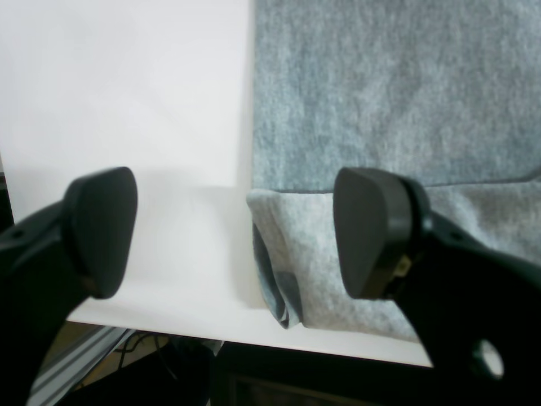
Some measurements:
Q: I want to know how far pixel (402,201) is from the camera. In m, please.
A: 0.072
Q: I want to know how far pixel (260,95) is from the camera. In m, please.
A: 0.201
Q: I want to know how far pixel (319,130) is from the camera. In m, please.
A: 0.196
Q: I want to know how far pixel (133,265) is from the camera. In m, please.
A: 0.252
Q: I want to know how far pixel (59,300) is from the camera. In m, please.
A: 0.069
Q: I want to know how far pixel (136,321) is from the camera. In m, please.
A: 0.261
